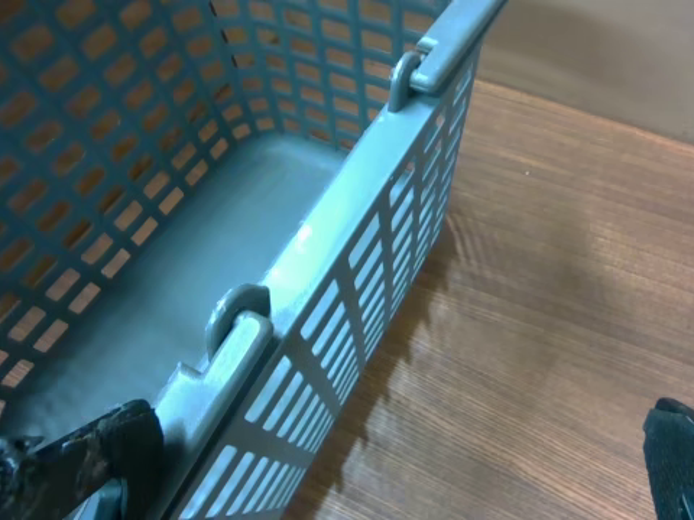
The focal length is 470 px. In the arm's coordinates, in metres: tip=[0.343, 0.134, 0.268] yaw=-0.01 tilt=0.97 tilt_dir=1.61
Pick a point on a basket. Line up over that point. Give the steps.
Basket: at (200, 146)
Spot straight below the gripper: (428, 496)
Gap right in the picture ~ -0.212 m
Gap up in the picture ~ 0.291 m
Picture right, in the arm's axes = (cos(yaw), sin(yaw)) = (cos(-0.01), sin(-0.01)) = (1.000, -0.010)
Picture up, in the arm's axes = (-sin(yaw), cos(yaw)) = (0.010, 1.000)
Move = gap right * picture right + gap up * picture up = -0.212 * (1.000, -0.010) + 0.291 * (0.010, 1.000) = (-0.209, 0.293) m
Goal = tip + move = (0.343, 0.134) + (-0.209, 0.293) = (0.134, 0.427) m
Length of the move = sqrt((-0.209)**2 + 0.293**2) = 0.360 m
Lined up already (within 0.02 m)? 0.360 >= 0.02, so no
